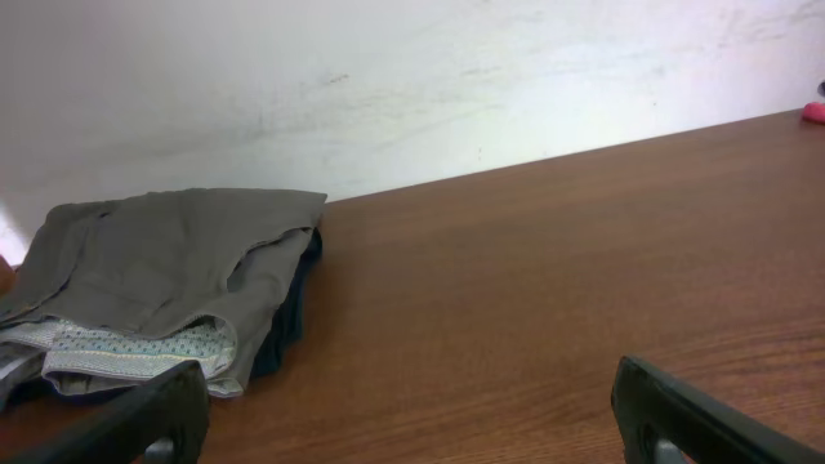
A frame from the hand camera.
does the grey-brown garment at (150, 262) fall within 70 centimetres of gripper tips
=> Yep.
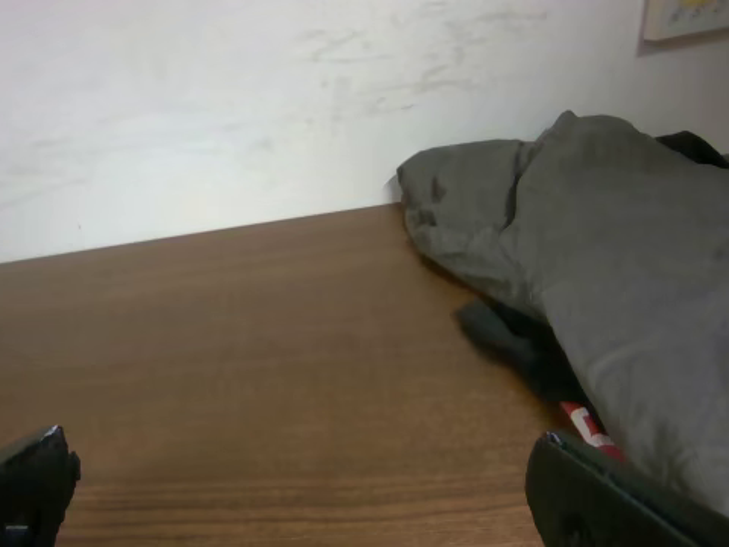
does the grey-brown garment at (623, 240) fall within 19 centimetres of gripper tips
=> Nope.
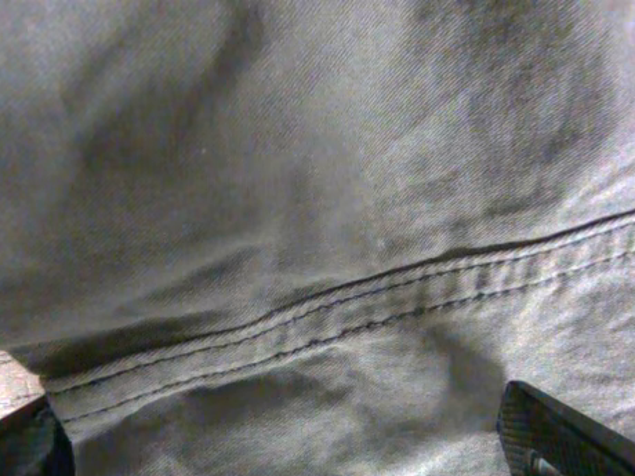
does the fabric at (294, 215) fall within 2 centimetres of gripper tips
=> Nope.
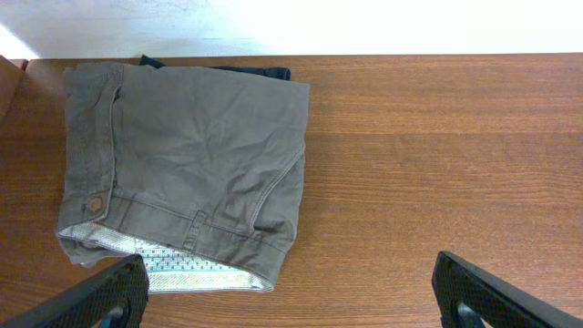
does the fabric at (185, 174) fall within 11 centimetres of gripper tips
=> Nope.
